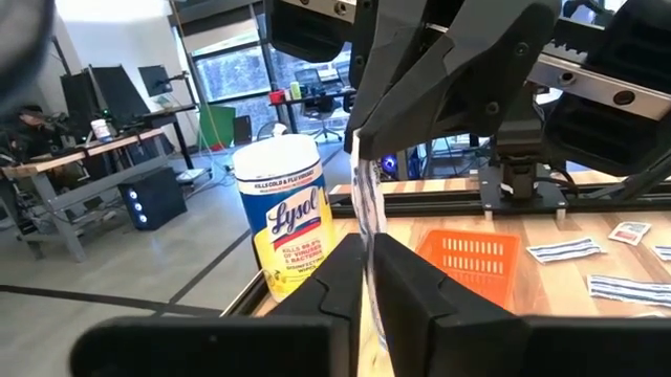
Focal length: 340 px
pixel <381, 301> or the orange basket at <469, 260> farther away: orange basket at <469, 260>
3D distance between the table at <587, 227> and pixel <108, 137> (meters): 3.876
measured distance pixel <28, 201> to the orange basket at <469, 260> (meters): 4.042
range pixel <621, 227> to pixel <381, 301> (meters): 0.553
